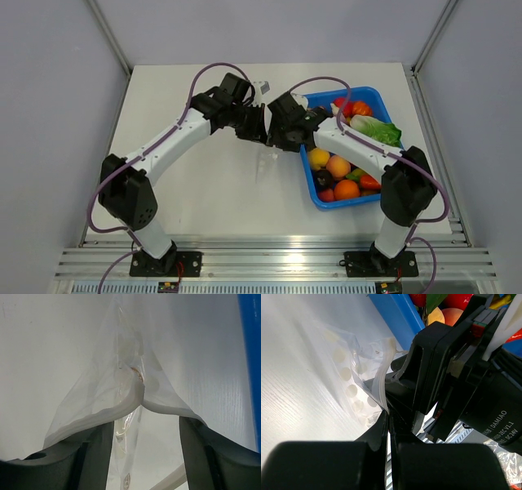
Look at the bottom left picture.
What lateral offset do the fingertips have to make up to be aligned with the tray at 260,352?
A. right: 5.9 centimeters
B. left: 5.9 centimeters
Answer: A. right: 5.9 centimeters
